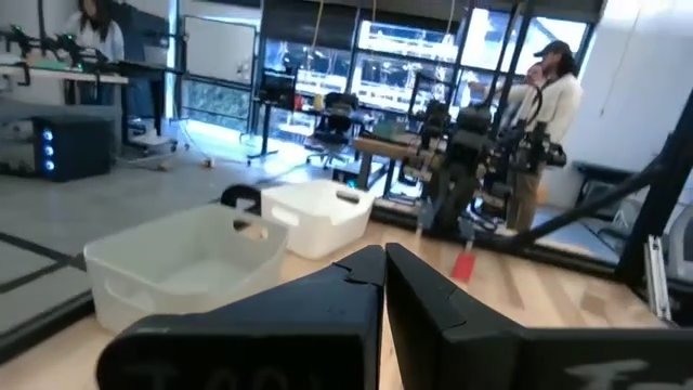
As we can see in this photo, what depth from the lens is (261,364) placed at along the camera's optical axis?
0.036 m

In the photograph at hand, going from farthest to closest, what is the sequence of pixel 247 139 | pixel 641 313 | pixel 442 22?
pixel 247 139
pixel 442 22
pixel 641 313

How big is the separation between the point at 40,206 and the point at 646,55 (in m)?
5.545

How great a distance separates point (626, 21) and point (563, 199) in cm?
208.3

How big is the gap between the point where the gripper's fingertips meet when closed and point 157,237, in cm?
39.7

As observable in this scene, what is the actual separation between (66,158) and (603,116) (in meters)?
5.145

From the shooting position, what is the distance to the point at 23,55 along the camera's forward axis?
8.658 ft

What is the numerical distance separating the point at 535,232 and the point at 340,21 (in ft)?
13.844

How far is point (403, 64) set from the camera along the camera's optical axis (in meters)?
4.230

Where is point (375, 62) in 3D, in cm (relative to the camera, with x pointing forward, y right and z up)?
(427.6, 30.7, 166.0)

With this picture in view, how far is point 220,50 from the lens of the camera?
4.502 m

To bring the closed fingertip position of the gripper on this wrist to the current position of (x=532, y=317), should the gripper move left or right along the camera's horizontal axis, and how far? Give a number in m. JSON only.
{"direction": "right", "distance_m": 0.258}

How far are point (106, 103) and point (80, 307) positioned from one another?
3.759 m

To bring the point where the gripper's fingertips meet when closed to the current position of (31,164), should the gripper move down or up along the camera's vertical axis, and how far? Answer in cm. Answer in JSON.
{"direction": "up", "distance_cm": 29.0}

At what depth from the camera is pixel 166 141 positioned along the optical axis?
3814mm

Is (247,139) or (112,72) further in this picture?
(247,139)

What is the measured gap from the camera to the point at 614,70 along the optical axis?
3.724 metres

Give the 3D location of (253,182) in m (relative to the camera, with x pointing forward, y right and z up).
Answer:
(3.510, -0.961, 0.158)

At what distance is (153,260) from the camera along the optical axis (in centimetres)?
42.1

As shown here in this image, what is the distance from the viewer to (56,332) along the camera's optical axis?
0.332 metres

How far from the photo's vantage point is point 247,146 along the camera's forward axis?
4538 mm

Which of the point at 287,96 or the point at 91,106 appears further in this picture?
the point at 287,96

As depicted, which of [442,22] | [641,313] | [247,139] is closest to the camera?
[641,313]

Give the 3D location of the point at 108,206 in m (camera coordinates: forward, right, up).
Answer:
(2.456, -1.703, -0.057)

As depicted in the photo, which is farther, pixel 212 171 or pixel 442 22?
pixel 442 22

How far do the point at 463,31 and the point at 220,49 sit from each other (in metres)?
3.035

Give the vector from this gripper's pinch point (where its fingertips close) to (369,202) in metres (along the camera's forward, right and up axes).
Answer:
(0.585, 0.029, 0.012)
